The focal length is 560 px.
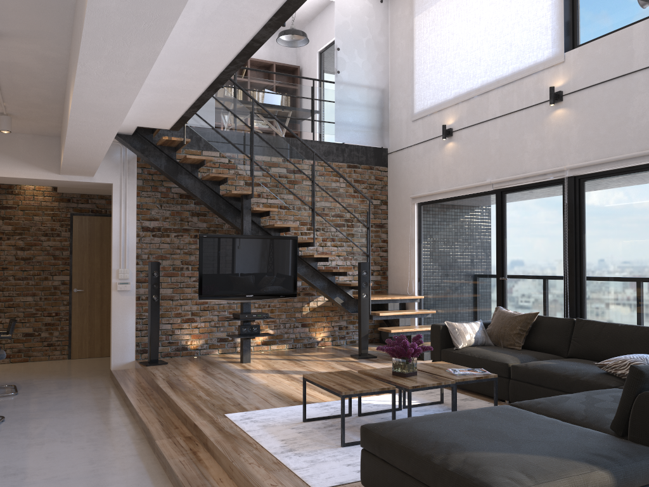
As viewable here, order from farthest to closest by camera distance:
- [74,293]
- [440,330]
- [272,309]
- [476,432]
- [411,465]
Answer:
[74,293], [272,309], [440,330], [476,432], [411,465]

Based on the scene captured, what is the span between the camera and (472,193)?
6851 mm

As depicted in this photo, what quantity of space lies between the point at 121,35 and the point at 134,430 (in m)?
3.27

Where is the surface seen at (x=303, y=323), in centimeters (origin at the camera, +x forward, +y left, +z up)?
(790, 29, -101)

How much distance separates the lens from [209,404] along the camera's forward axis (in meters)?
4.71

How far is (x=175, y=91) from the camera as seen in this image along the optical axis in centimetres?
487

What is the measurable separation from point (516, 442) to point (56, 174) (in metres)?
5.95

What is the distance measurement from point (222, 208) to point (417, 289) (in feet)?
9.69

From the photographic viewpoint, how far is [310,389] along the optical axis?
5.29 metres

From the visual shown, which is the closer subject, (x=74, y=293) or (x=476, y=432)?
(x=476, y=432)

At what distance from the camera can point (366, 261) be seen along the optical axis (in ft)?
23.8

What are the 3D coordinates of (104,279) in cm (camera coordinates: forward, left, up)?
(839, 328, -41)

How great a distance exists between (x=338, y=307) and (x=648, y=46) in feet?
16.2

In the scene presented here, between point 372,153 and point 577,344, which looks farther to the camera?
point 372,153

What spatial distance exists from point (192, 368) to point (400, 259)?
3.45m

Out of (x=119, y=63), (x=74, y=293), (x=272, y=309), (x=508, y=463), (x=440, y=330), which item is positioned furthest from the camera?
(x=74, y=293)

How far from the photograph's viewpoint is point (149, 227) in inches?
275

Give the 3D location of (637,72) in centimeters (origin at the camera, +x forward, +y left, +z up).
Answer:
(496, -277, 158)

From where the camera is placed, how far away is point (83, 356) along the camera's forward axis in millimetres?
8242

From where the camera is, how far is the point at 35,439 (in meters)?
4.40

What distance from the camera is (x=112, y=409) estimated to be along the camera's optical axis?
5.31 meters

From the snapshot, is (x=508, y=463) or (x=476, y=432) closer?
(x=508, y=463)

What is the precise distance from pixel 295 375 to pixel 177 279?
7.14 feet
